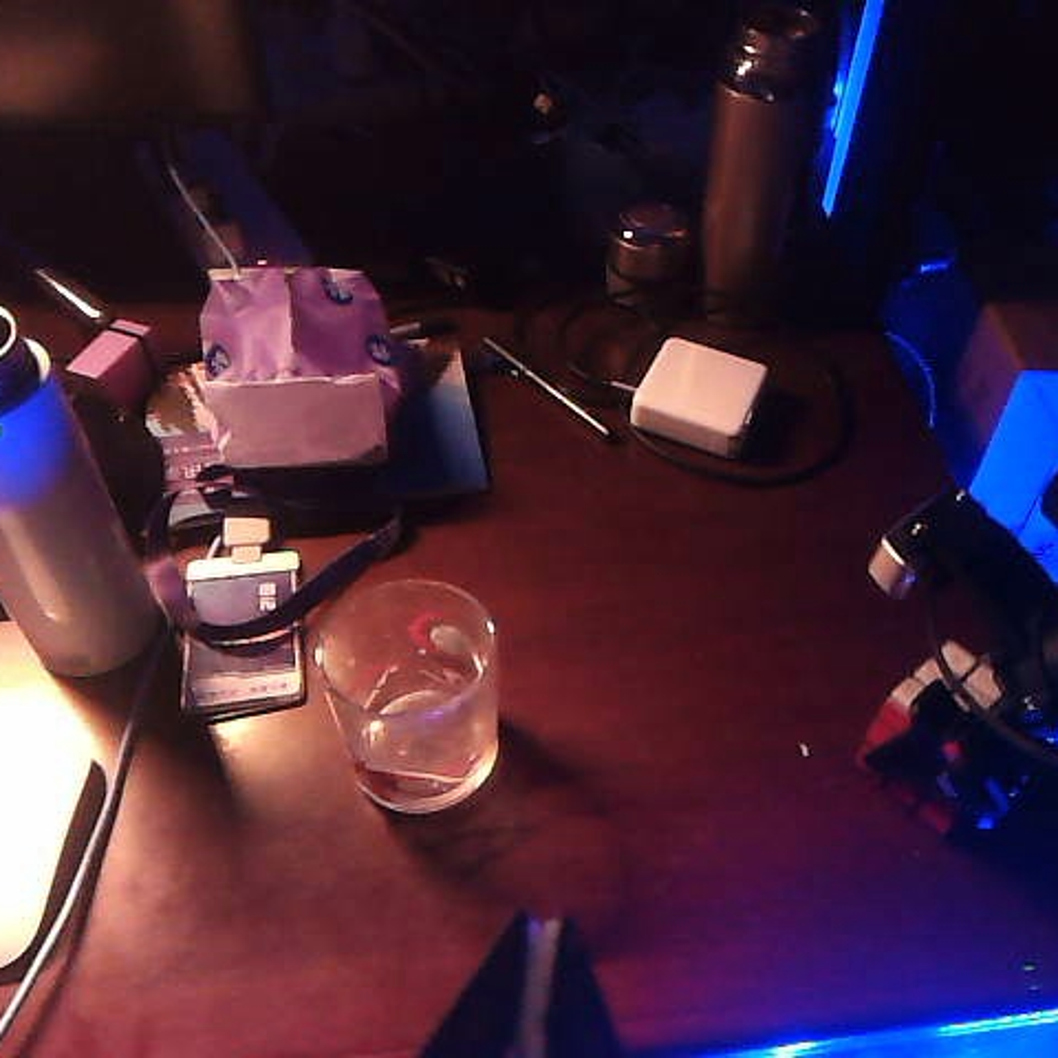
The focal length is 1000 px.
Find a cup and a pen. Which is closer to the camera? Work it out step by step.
Cup: at (402, 649), depth ≈ 50.6 cm
Pen: at (514, 362), depth ≈ 73.2 cm
Depths: 50.6 < 73.2
Closer to the camera: cup
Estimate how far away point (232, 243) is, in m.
0.730
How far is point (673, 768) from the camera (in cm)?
52.2
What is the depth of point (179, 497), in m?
0.619
